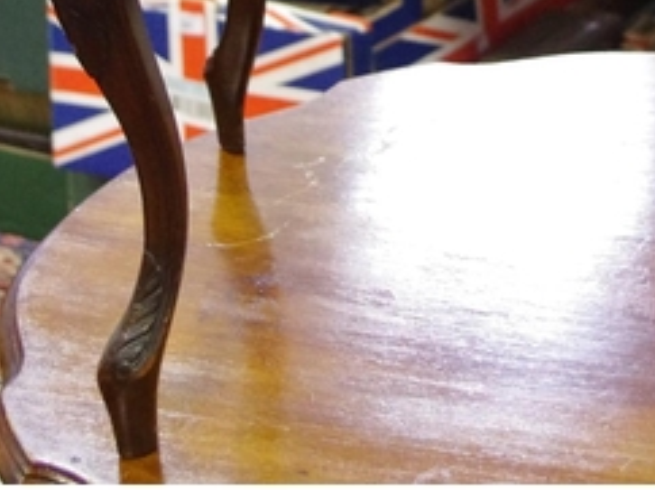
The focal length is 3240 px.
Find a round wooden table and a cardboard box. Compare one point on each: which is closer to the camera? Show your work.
Round wooden table: pixel (602, 293), depth: about 178.6 cm
Cardboard box: pixel (185, 58), depth: about 239.6 cm
Comparison: 178.6 < 239.6
Closer to the camera: round wooden table
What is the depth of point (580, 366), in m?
1.714
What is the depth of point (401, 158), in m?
1.947
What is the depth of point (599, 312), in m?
1.765
